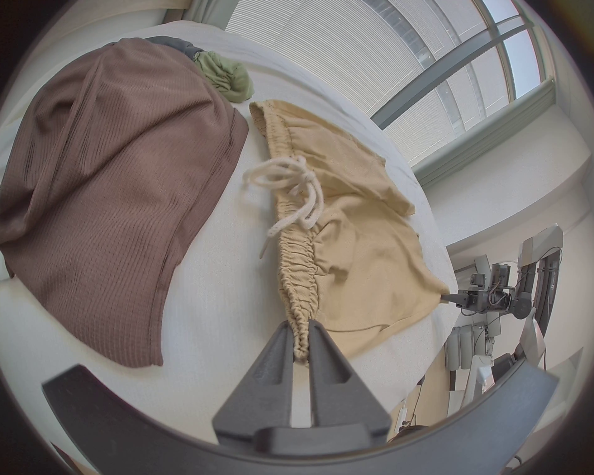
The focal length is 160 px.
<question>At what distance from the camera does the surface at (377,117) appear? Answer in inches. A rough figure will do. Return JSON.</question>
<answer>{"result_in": 44}</answer>
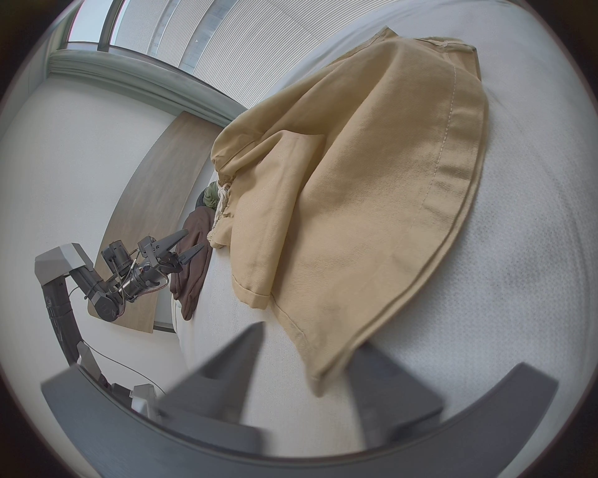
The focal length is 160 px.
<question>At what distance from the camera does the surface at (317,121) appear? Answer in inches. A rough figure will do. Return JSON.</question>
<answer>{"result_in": 5}</answer>
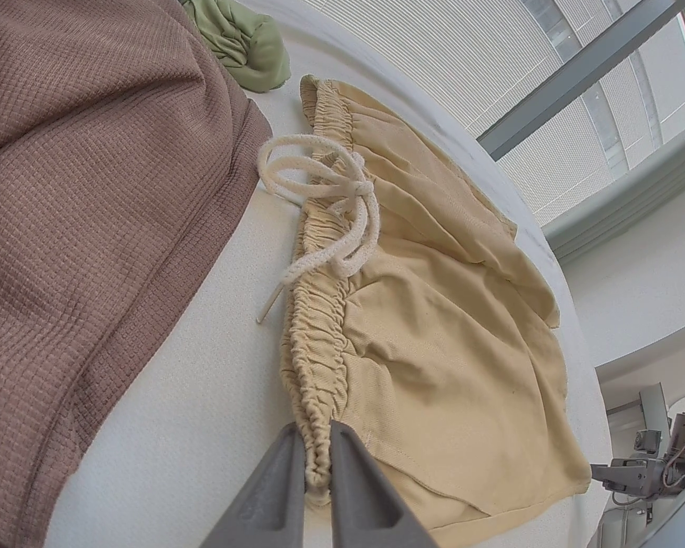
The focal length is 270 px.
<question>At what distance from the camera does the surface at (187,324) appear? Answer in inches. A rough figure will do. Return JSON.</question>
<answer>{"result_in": 4}</answer>
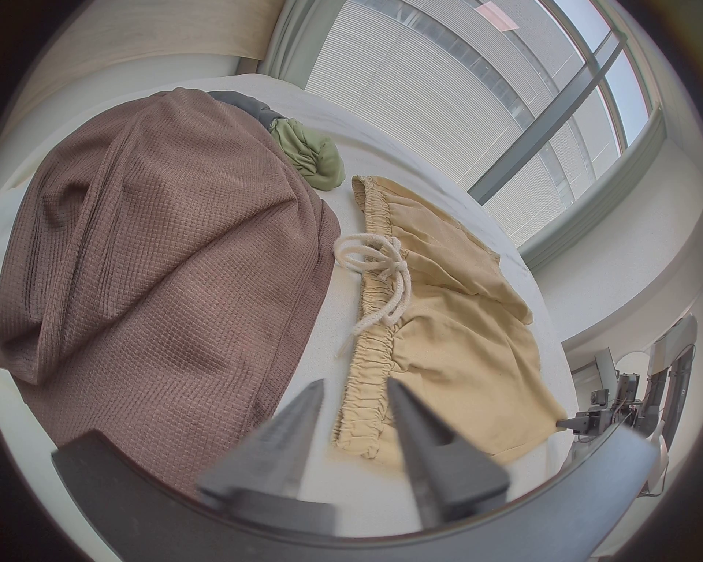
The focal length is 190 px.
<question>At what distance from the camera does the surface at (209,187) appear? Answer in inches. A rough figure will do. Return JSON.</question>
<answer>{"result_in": 4}</answer>
